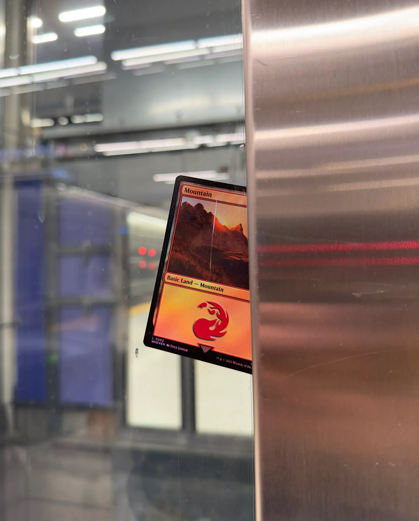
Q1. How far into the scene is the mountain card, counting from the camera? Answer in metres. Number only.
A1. 0.219

